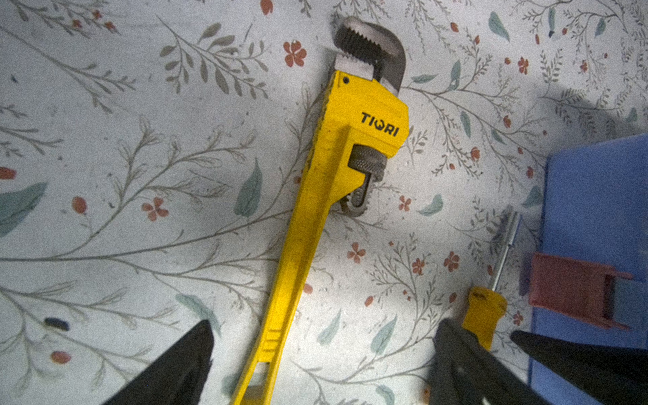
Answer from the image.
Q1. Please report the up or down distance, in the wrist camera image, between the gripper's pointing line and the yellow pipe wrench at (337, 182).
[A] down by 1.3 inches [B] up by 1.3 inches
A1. [B]

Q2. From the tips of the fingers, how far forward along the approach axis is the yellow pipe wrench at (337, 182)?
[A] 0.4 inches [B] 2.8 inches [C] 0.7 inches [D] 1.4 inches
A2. [B]

